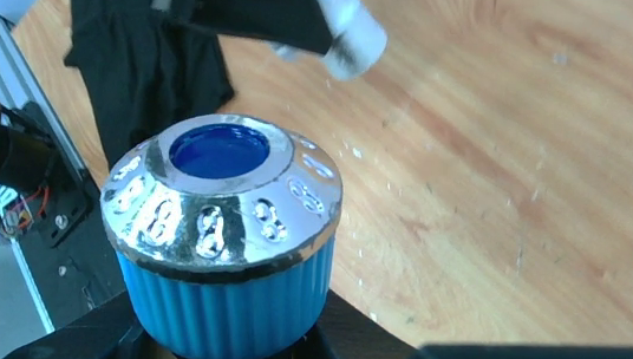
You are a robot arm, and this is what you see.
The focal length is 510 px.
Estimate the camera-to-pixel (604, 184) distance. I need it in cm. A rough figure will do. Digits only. 34
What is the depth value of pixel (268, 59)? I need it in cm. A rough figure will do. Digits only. 47
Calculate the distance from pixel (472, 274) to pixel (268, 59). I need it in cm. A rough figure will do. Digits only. 26
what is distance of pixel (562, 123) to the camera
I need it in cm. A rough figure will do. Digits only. 36
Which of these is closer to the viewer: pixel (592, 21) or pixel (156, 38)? pixel (592, 21)
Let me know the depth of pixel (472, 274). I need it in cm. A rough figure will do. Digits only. 35
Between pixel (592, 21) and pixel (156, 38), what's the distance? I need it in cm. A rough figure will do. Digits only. 38
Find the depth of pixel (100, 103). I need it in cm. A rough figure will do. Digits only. 53
